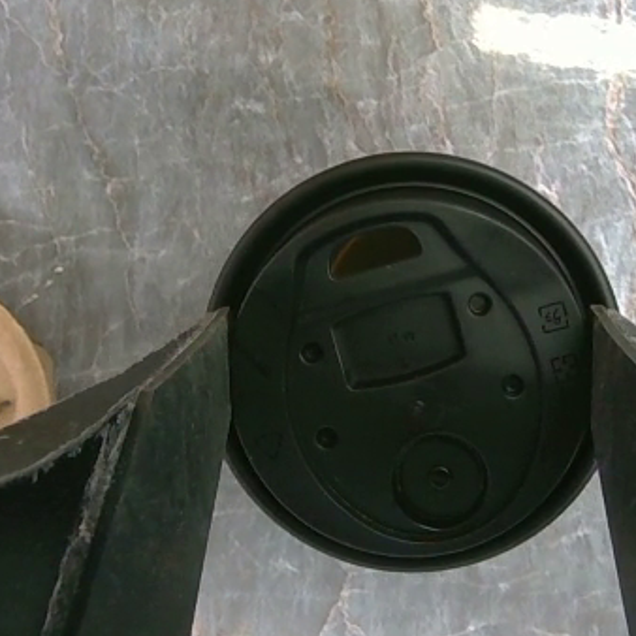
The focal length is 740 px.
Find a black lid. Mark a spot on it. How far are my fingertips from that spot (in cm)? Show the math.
Where the fingertips would meet: pixel (413, 330), depth ~ 14.9 cm
Black lid: pixel (413, 292), depth ~ 14.3 cm
Ahead = object depth - fingertip depth = 14.3 - 14.9 = -0.6 cm
Right of the fingertips ~ 0.0 cm
Down from the fingertips ~ -0.8 cm
Straight-line distance = sqrt(ahead**2 + right**2 + down**2) = sqrt((-0.6)**2 + 0.0**2 + (-0.8)**2) = 1.0 cm
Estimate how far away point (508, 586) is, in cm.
25.0
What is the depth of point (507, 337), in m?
0.142
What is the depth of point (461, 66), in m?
0.243
